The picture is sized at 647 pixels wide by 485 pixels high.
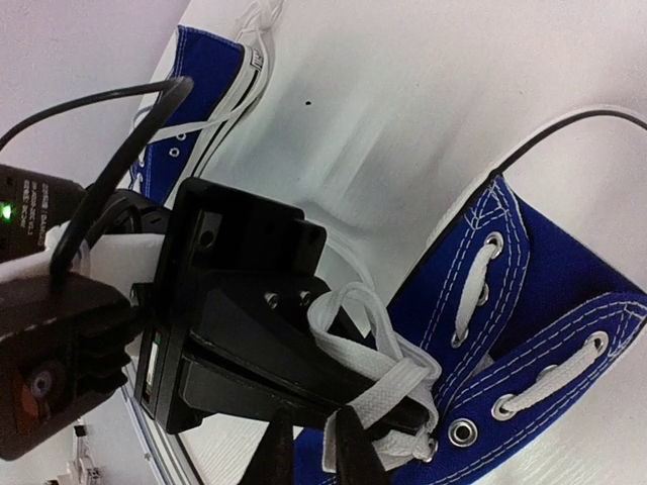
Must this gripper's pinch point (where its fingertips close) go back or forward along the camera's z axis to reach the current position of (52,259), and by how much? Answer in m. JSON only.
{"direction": "back", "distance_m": 0.021}

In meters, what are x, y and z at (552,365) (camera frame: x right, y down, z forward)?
(0.068, 0.035, 0.081)

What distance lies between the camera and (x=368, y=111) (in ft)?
0.638

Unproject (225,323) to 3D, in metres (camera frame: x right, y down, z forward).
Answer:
(-0.028, 0.025, 0.102)

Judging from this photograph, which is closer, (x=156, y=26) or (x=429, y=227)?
(x=429, y=227)

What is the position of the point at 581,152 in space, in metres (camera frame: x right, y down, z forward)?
(0.085, -0.029, 0.087)

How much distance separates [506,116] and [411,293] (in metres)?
0.095

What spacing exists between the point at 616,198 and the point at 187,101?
27.7 cm

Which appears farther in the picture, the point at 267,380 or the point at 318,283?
the point at 318,283

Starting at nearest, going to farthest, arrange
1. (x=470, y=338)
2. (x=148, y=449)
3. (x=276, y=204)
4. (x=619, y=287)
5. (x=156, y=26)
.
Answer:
1. (x=619, y=287)
2. (x=470, y=338)
3. (x=276, y=204)
4. (x=148, y=449)
5. (x=156, y=26)

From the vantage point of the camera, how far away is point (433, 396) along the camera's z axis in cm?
10.3

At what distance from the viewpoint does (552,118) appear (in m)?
0.125

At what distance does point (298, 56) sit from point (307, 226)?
16.9 centimetres

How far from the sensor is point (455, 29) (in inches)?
6.25

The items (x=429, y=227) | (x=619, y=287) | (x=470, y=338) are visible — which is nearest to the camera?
(x=619, y=287)

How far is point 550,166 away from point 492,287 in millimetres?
45

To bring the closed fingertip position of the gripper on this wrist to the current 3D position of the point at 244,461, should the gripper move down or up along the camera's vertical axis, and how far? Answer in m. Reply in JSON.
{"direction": "down", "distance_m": 0.127}

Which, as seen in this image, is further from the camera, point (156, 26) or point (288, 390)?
point (156, 26)

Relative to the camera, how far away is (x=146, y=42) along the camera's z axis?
1.487 ft

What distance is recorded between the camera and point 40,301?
2.30 inches

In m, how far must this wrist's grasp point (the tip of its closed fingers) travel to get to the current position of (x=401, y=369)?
0.027

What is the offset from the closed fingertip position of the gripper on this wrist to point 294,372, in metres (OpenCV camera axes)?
(-0.009, -0.013, 0.004)

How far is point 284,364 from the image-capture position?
9.8 centimetres

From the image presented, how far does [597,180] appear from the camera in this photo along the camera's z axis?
0.268 ft

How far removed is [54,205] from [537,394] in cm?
19.4

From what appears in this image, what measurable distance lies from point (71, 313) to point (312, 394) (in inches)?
2.73

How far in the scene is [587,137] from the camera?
0.086 metres
